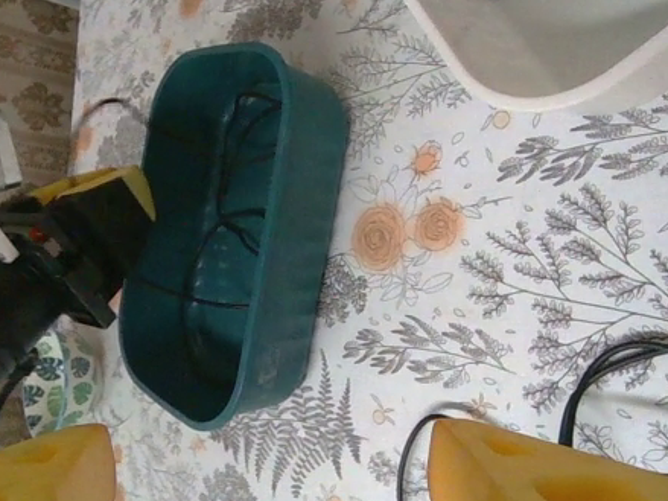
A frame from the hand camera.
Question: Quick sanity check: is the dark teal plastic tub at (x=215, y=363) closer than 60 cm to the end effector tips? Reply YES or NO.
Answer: YES

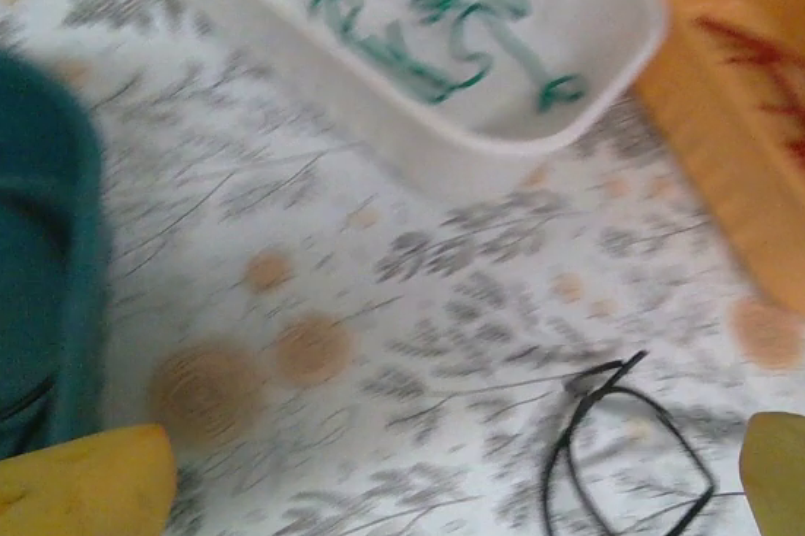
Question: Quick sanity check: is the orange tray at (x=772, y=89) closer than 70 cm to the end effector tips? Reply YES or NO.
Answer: YES

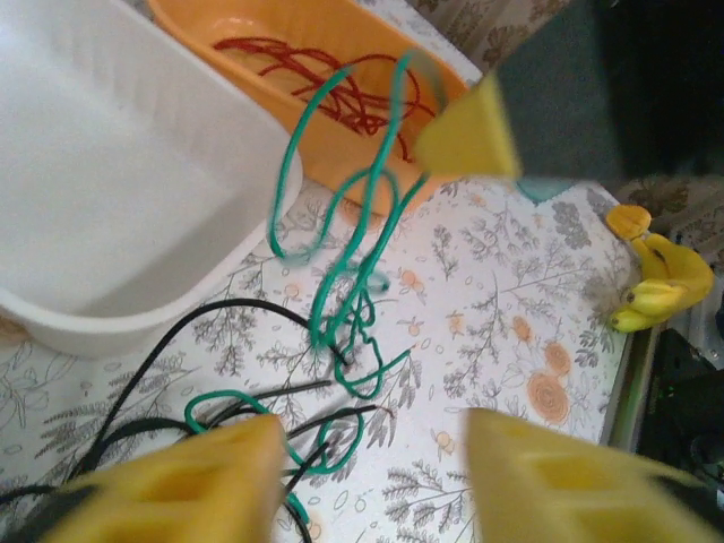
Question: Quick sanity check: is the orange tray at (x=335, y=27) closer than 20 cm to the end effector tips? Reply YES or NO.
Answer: NO

